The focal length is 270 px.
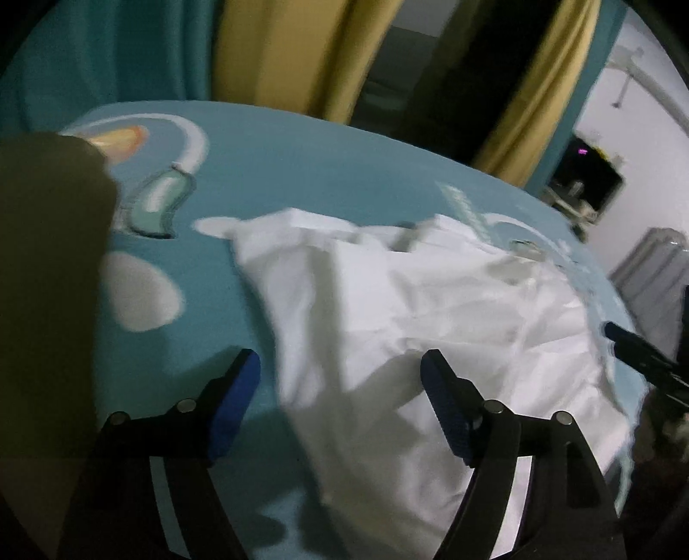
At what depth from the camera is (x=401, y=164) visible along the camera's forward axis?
0.33 metres

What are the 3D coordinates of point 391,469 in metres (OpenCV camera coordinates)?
(0.020, 0.077, 0.088)

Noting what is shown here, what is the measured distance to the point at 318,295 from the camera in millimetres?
130

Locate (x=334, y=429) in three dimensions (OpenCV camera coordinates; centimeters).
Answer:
(-0.3, 6.3, 10.0)

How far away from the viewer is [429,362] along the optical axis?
0.343 ft

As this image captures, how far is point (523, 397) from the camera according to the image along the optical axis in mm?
103

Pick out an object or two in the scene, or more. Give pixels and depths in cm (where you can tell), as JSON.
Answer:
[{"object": "radiator", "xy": [654, 263]}, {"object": "dark shelf", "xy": [585, 172]}, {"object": "dark olive cloth", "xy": [48, 301]}, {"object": "teal dinosaur rug", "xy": [301, 172], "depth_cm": 23.6}, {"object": "white garment", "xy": [430, 328], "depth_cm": 13.2}]

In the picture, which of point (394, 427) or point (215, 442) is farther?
point (394, 427)

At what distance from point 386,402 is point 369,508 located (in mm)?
50

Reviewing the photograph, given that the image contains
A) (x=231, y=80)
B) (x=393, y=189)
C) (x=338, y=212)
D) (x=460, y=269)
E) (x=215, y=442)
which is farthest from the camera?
(x=231, y=80)

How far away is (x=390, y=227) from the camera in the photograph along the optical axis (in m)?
0.22

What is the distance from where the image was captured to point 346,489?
3.43 inches

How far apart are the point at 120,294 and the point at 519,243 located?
0.43 metres

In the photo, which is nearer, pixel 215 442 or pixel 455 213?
pixel 215 442

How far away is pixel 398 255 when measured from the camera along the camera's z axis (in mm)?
158

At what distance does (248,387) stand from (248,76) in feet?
1.48

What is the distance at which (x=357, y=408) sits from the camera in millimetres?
102

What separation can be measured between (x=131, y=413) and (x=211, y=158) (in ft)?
0.72
